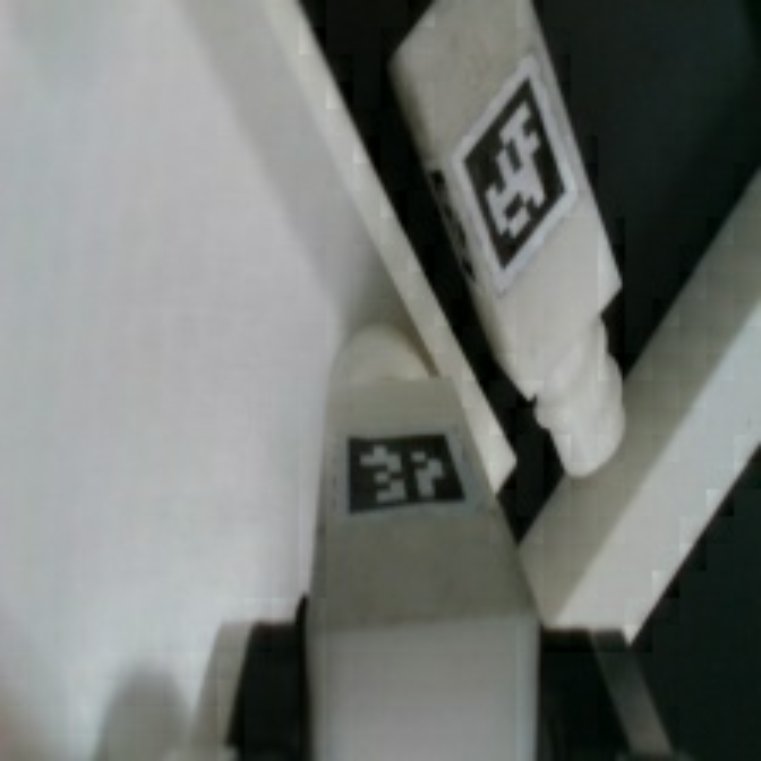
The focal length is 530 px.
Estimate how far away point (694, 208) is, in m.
0.176
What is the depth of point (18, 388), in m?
0.156
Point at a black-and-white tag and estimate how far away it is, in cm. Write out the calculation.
Location: (514, 174)
Opposite edges: (464, 191), (564, 158)
Size in pixels = √((564 - 464)² + (191 - 158)²) = 105 px
True size ≈ 2.6 cm
Distance = focal length × true size / size in pixels = 530 × 2.6 / 105 = 13.1 cm
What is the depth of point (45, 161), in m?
0.148
